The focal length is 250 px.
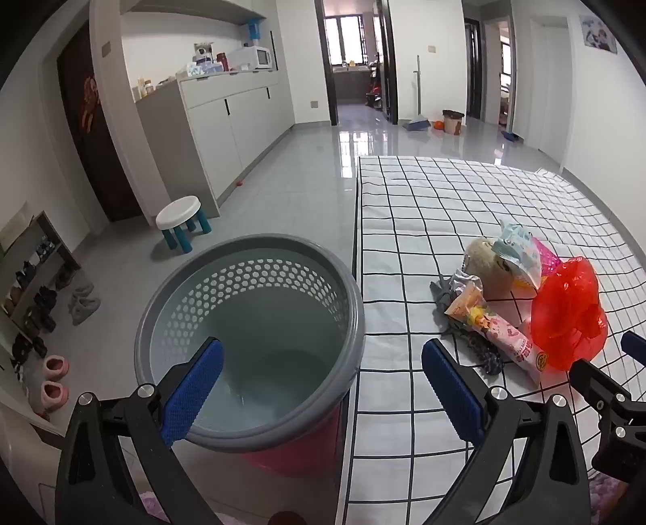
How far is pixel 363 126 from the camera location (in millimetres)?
2593

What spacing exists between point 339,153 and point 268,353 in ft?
6.121

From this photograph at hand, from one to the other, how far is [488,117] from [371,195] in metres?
4.633

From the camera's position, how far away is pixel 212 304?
13.84 inches

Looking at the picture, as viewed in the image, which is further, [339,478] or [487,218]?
[487,218]

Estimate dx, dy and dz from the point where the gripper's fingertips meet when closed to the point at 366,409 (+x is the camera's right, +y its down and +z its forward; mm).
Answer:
(35, 79, 47)

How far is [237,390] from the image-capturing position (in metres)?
0.406

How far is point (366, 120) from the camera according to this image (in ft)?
9.327

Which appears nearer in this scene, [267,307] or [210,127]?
[267,307]

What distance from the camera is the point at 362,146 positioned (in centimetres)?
199.7

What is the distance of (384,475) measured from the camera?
13.3 centimetres

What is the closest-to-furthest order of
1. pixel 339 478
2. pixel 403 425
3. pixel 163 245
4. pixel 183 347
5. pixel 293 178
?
pixel 339 478
pixel 403 425
pixel 183 347
pixel 163 245
pixel 293 178

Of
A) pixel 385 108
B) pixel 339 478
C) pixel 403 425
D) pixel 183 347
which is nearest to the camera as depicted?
pixel 339 478

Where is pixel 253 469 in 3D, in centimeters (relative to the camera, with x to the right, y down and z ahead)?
(-17.8, 50.1, 45.7)

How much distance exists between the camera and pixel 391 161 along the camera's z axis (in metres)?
0.534

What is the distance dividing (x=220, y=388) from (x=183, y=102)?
4.084ft

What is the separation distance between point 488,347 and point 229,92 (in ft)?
5.894

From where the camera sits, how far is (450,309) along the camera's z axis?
0.212 meters

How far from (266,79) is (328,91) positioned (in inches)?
38.91

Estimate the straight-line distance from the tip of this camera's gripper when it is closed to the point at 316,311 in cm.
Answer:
22.6

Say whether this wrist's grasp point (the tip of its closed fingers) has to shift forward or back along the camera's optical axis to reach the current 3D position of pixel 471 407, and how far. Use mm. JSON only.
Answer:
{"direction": "back", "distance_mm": 69}

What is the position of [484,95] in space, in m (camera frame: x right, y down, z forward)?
(2.801, -3.035, 2.803)

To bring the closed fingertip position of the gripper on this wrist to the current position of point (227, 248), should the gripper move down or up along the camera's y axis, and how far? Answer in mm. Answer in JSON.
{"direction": "up", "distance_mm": 66}

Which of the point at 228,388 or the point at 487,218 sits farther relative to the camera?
the point at 228,388

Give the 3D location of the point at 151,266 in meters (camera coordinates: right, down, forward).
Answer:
(-0.924, -0.022, 1.095)

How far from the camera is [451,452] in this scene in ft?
0.446

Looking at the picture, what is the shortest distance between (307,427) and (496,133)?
4.093 m
